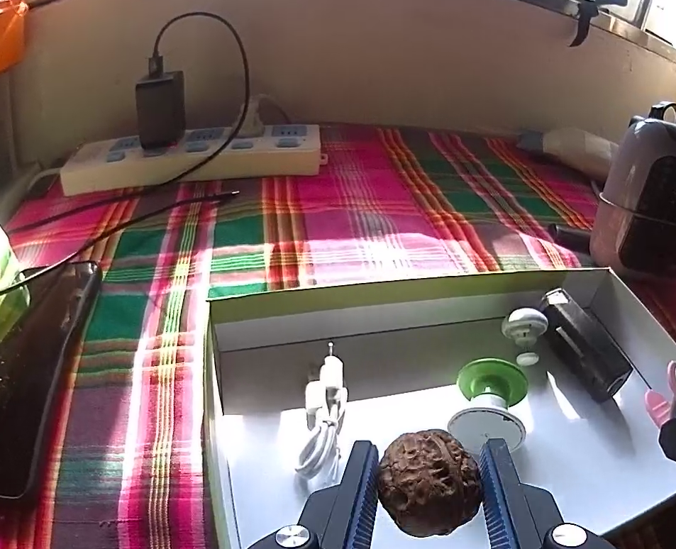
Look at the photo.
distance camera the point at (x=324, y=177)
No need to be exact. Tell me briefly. Close to 15 in.
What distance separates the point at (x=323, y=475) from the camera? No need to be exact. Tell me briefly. Maybe 7 in.
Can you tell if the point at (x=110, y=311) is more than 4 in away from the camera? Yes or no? Yes
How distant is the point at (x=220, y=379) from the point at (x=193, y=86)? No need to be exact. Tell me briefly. I get 15 in.
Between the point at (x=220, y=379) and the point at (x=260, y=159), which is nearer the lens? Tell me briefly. The point at (x=220, y=379) is nearer the lens.
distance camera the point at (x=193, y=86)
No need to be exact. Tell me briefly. The depth is 18 in.
